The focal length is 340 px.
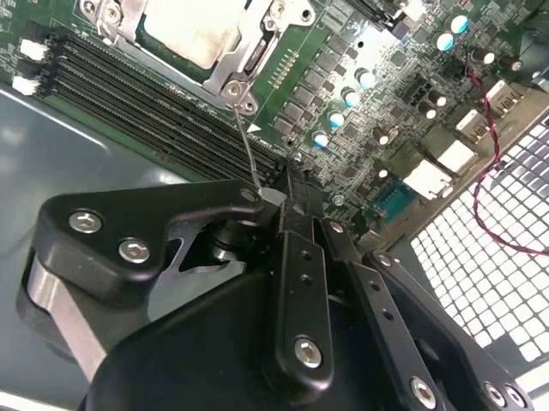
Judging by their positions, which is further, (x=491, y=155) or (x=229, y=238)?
(x=491, y=155)

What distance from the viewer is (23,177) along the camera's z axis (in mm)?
213

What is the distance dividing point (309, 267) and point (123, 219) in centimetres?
4.6

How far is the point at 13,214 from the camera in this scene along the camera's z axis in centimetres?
23.2

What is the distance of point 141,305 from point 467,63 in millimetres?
181

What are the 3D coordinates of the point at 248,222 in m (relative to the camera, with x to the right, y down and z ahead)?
(-0.008, 0.006, 0.107)

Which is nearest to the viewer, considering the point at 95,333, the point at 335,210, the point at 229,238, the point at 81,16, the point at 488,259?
the point at 95,333

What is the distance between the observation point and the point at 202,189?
100mm

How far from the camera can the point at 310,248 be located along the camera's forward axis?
96 millimetres

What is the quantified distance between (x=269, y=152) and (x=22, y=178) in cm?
15.7

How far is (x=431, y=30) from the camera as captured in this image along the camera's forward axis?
17.3 centimetres

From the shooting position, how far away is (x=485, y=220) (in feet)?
0.528

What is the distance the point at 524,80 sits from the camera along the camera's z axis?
0.178m

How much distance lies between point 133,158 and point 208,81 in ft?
0.226

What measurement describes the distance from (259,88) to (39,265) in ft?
0.490

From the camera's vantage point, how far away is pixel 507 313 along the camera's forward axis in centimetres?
13.2

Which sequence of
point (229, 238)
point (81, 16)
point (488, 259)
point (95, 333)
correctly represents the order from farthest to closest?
point (81, 16)
point (488, 259)
point (229, 238)
point (95, 333)

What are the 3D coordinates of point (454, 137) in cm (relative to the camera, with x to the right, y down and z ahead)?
(9.6, -3.5, 17.8)

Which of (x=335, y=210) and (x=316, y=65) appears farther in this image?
(x=335, y=210)

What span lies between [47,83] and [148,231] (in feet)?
0.519

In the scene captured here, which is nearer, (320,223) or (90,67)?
(320,223)

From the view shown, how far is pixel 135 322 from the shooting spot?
67 millimetres

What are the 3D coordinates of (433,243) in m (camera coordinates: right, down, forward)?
(0.087, 0.021, 0.183)
